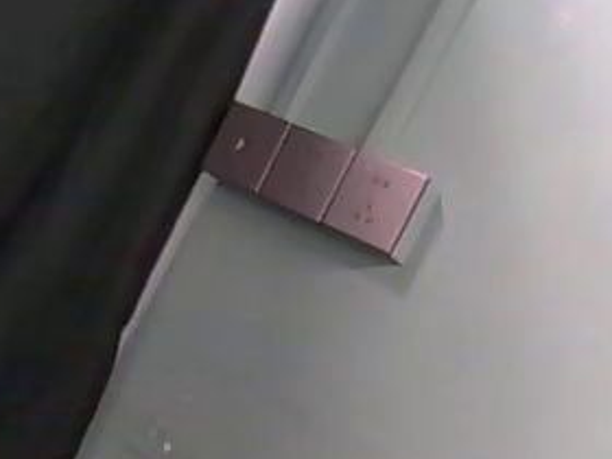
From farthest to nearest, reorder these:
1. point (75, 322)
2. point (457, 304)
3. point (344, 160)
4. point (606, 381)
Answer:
1. point (75, 322)
2. point (344, 160)
3. point (457, 304)
4. point (606, 381)

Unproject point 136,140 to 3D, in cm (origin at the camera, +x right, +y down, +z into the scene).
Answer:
(-18.4, -9.4, 97.3)

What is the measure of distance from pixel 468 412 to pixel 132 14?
1.751 feet

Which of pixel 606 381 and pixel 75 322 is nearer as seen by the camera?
pixel 606 381

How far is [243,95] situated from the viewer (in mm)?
1008

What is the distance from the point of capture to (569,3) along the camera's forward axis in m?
0.885

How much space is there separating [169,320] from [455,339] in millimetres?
344

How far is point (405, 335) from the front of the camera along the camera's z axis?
0.855m

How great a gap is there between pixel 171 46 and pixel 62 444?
0.457 meters

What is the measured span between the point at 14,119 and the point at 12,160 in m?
0.042

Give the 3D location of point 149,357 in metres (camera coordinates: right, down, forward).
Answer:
(-0.179, 0.149, 0.991)

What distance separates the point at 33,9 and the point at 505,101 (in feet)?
1.546

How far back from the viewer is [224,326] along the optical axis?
957 millimetres

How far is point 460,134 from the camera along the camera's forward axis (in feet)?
2.944

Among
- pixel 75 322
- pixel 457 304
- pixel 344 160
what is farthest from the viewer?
pixel 75 322

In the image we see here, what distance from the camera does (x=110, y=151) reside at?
96.4cm

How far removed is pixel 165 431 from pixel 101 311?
0.153 metres

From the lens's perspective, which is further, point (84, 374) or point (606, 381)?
point (84, 374)

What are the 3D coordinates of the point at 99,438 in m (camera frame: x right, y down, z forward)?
(-0.239, 0.243, 0.988)

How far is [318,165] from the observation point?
91.3 centimetres

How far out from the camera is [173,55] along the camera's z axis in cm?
97.3

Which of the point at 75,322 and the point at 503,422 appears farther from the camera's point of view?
the point at 75,322

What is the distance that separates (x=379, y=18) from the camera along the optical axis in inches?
38.84
